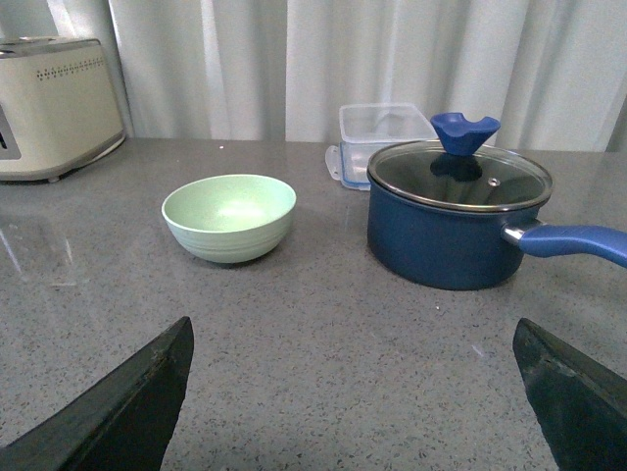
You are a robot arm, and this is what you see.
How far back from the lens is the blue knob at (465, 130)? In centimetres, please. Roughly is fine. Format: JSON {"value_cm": 34}
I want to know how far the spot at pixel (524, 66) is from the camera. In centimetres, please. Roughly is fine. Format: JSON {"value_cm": 67}
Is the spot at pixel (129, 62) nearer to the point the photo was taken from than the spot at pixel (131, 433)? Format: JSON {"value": false}
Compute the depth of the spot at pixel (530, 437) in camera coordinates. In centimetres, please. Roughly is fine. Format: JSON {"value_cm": 24}
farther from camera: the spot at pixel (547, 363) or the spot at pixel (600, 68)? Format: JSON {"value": "spot at pixel (600, 68)"}
